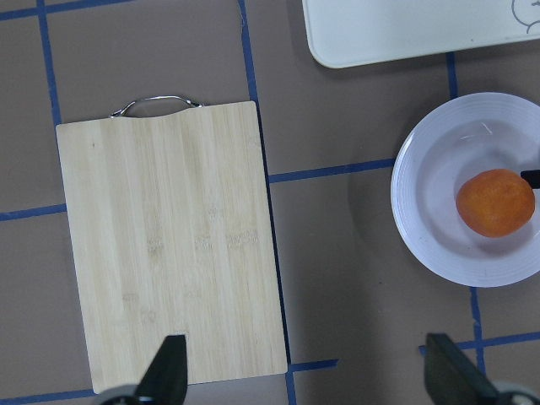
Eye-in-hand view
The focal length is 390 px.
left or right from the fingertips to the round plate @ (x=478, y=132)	right
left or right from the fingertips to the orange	right
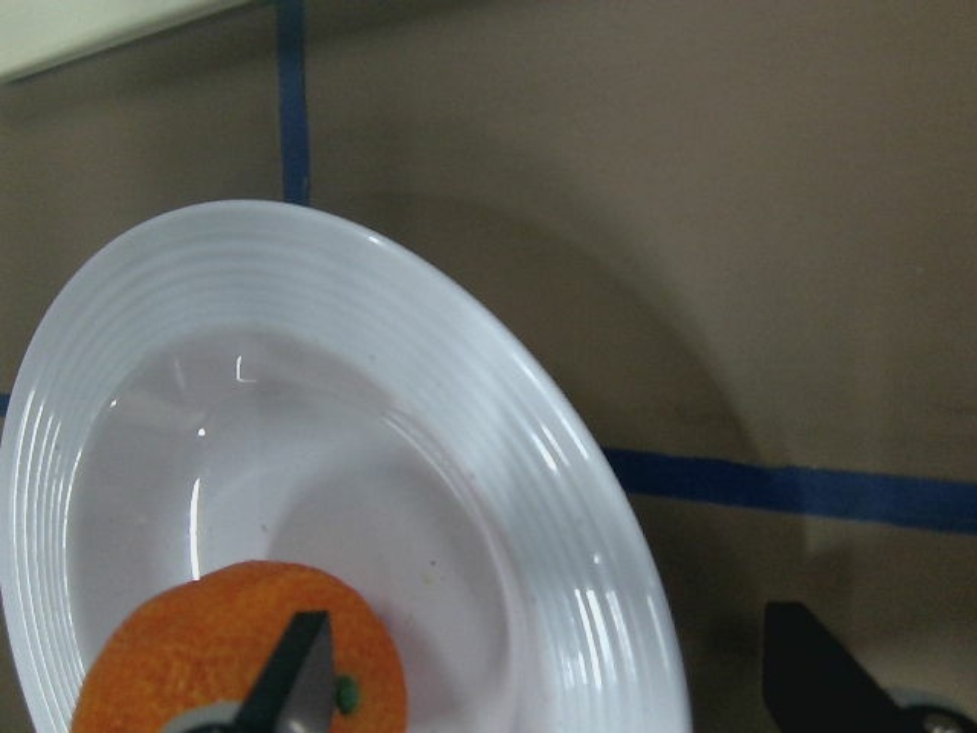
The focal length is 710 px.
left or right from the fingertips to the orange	left
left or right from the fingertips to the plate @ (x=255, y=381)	left
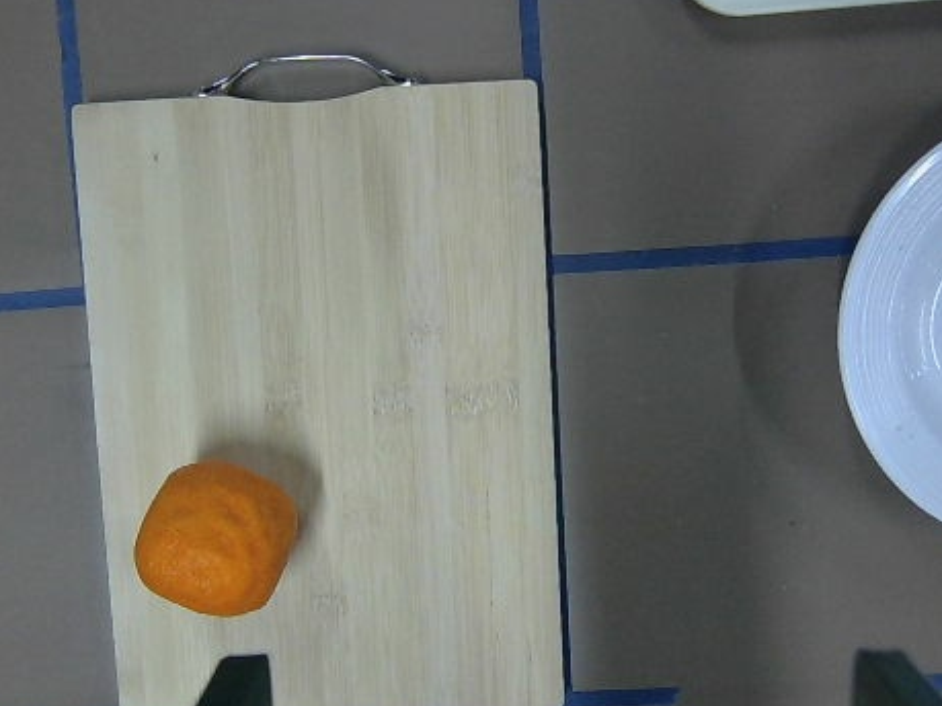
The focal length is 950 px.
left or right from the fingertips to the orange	left
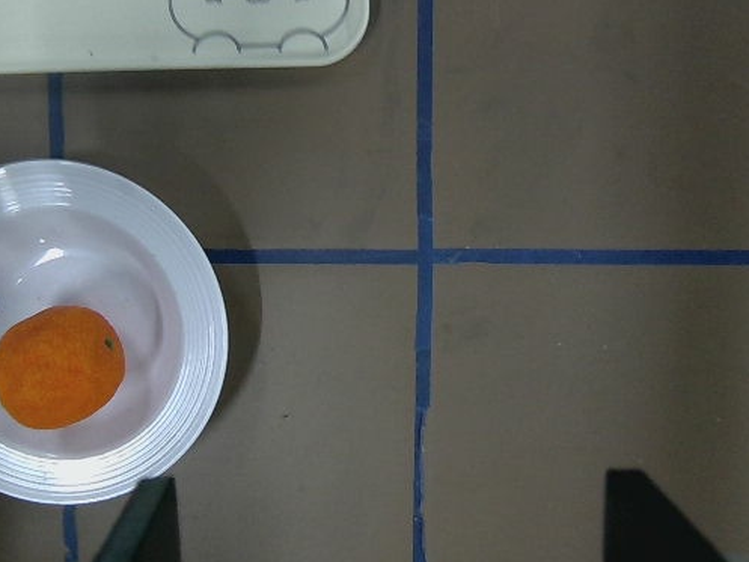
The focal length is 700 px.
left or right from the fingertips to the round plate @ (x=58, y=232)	left
